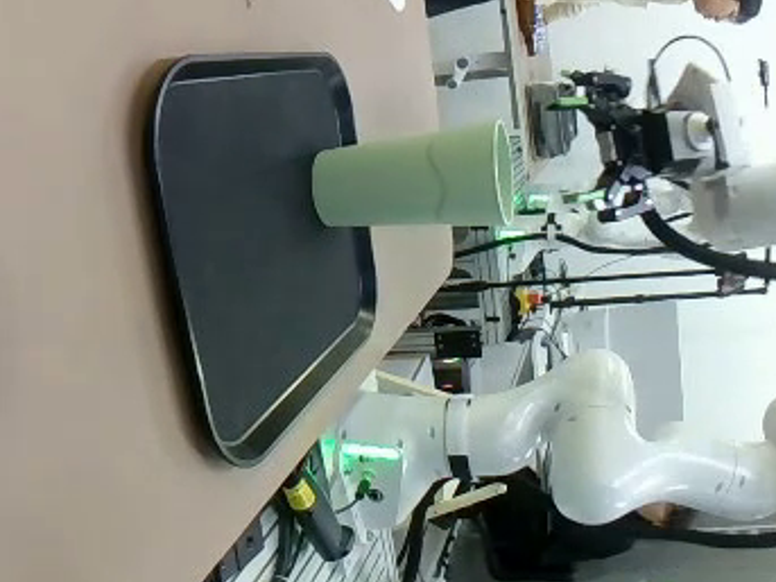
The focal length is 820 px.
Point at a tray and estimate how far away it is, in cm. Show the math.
Location: (256, 245)
Endpoints: (237, 58), (291, 421)
Size in the image = √((291 − 237)² + (421 − 58)²) = 367 px
Actual size ≈ 26.3 cm
Distance = focal length × actual size ÷ size in the image = 820 × 26.3 ÷ 367 = 58.8 cm
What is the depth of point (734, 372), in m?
3.48
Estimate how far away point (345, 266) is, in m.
0.75
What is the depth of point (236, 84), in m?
0.55
